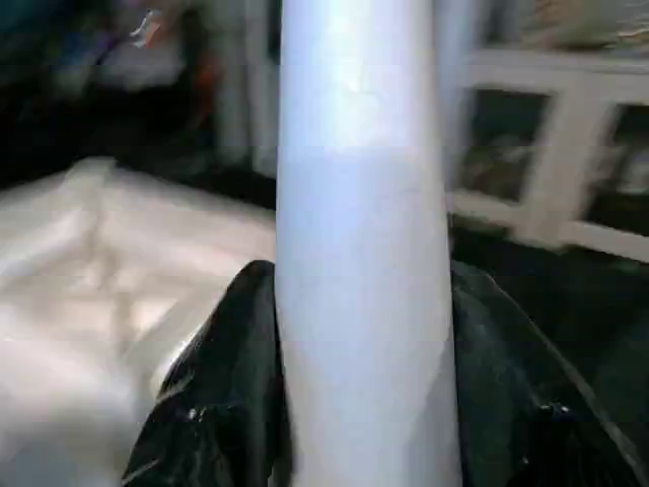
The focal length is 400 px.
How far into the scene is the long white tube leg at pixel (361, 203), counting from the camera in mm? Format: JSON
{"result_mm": 87}

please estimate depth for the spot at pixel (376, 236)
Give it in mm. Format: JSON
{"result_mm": 86}

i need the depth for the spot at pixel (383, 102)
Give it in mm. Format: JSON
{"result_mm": 95}

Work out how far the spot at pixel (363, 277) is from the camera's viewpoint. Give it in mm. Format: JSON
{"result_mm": 85}

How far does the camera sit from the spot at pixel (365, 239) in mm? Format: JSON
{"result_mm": 86}

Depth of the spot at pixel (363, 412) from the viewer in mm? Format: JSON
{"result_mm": 81}

